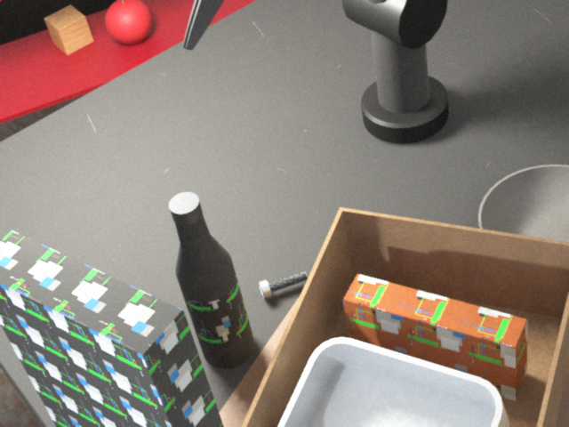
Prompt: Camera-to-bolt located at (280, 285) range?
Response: 122.2 cm.

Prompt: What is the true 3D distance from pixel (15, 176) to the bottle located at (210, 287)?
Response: 50.3 cm.

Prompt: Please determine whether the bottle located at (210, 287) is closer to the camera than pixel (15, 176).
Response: Yes.

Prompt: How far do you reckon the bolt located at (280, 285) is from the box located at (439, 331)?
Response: 23.6 cm.

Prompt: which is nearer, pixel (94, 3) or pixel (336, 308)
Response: Pixel (336, 308).

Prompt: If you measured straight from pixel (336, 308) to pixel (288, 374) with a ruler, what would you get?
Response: 14.3 cm.

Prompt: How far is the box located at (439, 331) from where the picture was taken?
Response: 105.2 cm.

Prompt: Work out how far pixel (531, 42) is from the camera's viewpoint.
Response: 149.2 cm.

